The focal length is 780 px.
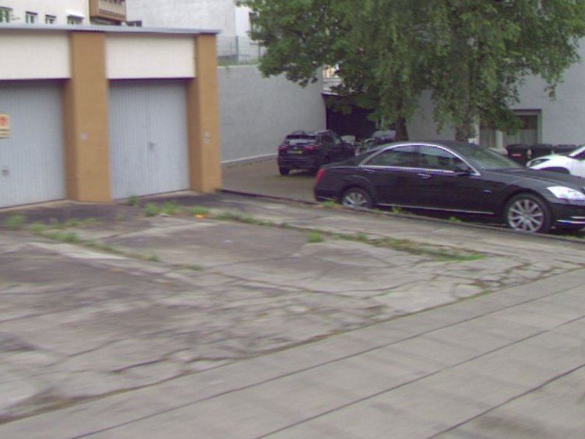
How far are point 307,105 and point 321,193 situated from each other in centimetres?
2718

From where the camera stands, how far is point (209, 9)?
4605 cm

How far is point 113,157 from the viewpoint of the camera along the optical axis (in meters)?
14.5

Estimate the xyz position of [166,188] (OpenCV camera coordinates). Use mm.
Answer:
(-2554, -587, 15704)

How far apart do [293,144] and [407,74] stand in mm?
8746

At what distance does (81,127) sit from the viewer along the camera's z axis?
13.4m

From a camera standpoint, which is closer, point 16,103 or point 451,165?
point 16,103

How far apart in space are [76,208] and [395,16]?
9.64 meters

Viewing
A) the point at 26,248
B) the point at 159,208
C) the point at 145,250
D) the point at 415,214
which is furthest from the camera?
the point at 415,214

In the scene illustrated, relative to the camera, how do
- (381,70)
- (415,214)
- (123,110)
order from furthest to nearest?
(381,70), (123,110), (415,214)

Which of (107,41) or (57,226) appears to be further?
(107,41)

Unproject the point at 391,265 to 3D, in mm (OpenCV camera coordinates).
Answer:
(982, 443, 8557)

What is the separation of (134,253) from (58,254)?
933 millimetres

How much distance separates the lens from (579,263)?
9.47 meters

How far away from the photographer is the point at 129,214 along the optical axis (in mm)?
11711

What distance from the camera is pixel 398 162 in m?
14.3

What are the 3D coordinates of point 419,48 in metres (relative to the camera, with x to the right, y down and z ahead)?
(3.01, -3.99, 19.65)

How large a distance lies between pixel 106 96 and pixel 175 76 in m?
2.19

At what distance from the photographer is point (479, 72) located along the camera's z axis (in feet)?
72.0

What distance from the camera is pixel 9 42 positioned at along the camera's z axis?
12.2 metres

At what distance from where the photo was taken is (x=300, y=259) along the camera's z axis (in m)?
8.77

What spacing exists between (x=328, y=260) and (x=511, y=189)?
5296 mm

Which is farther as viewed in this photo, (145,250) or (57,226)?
(57,226)
